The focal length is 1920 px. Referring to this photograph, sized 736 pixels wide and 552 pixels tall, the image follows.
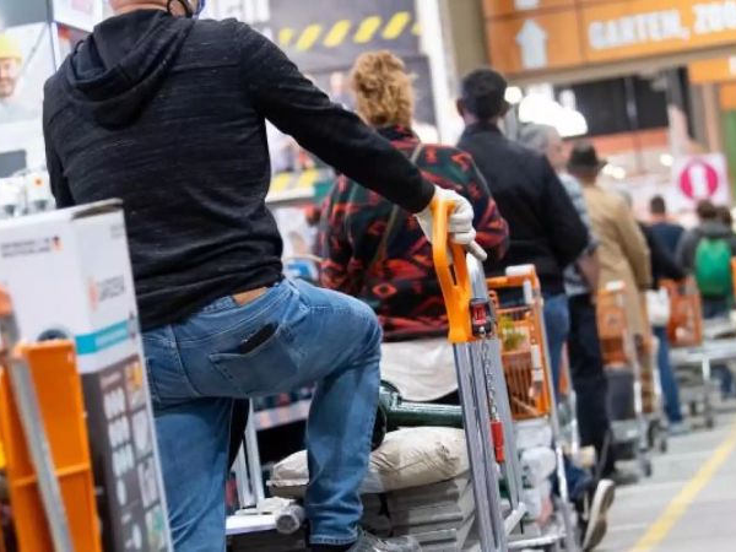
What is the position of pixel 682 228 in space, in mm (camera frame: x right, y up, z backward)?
(2916, 438, -17888)

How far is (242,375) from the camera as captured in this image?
4334 mm

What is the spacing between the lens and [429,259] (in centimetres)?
673

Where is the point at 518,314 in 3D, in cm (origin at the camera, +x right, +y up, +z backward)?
(59, -15, -759)

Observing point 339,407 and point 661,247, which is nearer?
point 339,407

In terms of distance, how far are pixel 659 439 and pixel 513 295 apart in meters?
7.02

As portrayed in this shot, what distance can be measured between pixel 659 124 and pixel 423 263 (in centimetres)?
2951

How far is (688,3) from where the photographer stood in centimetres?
1578

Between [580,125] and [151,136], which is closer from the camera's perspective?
[151,136]

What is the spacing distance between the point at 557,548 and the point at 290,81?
3030 millimetres

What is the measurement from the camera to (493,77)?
8.48 meters

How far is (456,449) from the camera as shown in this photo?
5.65 metres

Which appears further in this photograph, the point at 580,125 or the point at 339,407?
the point at 580,125

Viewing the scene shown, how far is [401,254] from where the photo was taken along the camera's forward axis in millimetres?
6755

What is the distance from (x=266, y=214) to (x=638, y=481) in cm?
809

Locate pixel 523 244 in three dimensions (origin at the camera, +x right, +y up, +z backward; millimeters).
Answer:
(698, 141, -8668)

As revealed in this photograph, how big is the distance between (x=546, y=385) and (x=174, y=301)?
3186 millimetres

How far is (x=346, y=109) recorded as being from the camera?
455 centimetres

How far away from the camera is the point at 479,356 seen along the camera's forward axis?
5.63m

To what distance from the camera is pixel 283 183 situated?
447 inches

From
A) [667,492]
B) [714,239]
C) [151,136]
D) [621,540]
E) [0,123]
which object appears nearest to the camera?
[151,136]

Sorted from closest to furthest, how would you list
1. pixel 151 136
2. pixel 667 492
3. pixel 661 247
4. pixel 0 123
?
pixel 151 136 → pixel 0 123 → pixel 667 492 → pixel 661 247

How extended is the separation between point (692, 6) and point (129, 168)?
1206cm
